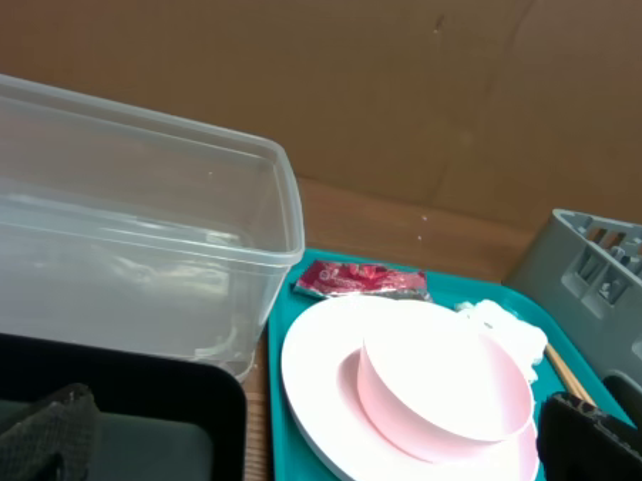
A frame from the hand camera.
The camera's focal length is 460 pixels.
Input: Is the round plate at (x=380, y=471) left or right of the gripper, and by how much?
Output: About 1.4 in to the right.
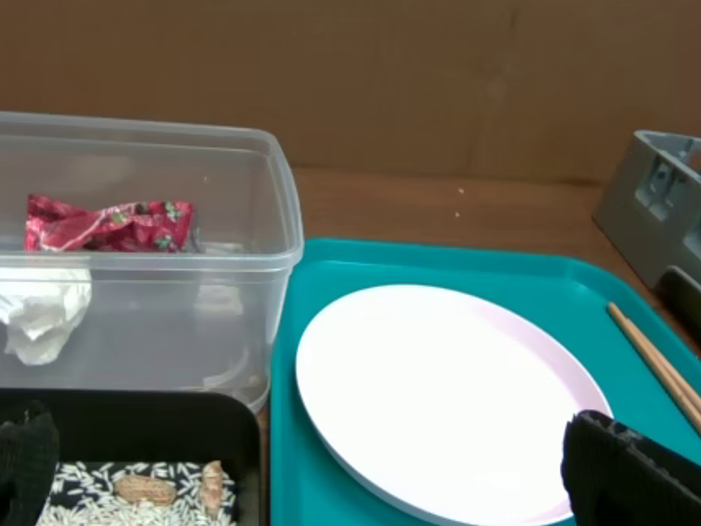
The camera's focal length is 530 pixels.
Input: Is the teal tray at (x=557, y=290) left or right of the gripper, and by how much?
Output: About 8.3 in to the right.
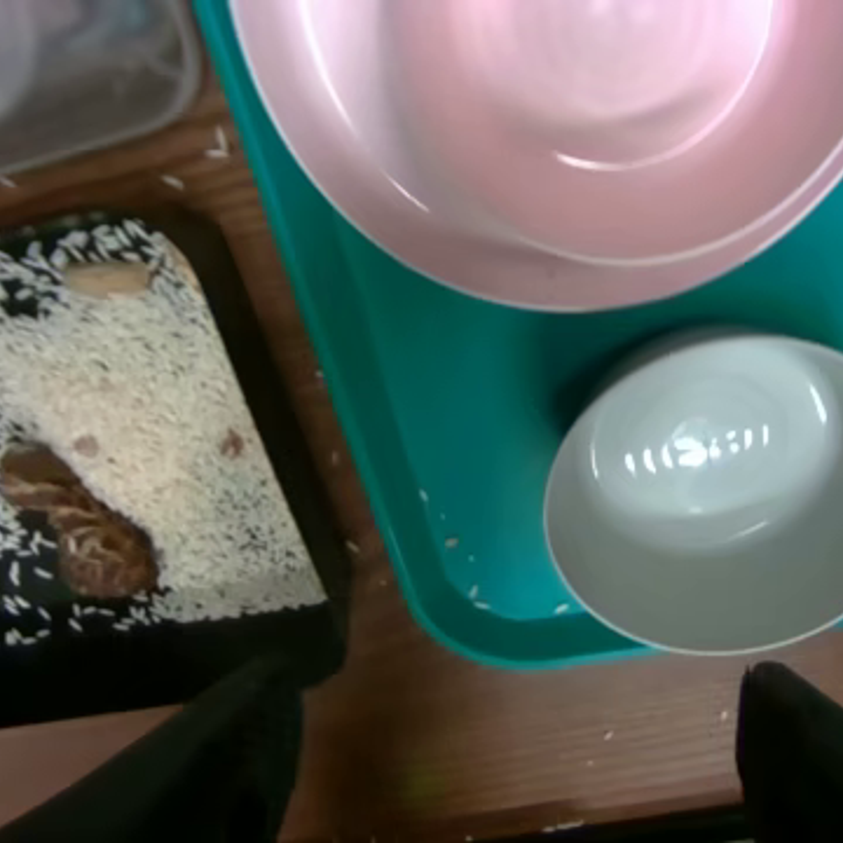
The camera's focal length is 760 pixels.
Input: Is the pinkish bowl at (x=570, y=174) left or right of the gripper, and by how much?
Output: About 0.6 in to the right.
